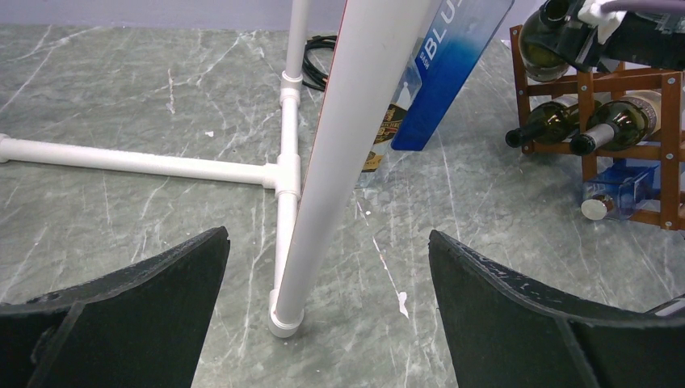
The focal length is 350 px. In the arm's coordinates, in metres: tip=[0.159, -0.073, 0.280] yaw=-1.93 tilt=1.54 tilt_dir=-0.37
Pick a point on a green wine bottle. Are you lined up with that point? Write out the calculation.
Green wine bottle: pixel (545, 65)
Where the gripper would land if lowered vertically: (271, 367)
Offset right in the picture ~ 0.272 m
Offset up in the picture ~ 0.309 m
Picture right, in the arm's axes = (cos(yaw), sin(yaw)) = (cos(-1.93), sin(-1.93)) = (-0.352, -0.936)
Picture up, in the arm's axes = (-sin(yaw), cos(yaw)) = (0.936, -0.352)
Move = offset right * picture right + offset up * picture up = 0.272 * (-0.352, -0.936) + 0.309 * (0.936, -0.352) = (0.193, -0.363) m
Target = tip + move = (0.159, -0.073) + (0.193, -0.363) = (0.352, -0.436) m
Length of the move = sqrt(0.193**2 + (-0.363)**2) = 0.411 m
Lined up (within 0.02 m)? 0.411 >= 0.02, so no
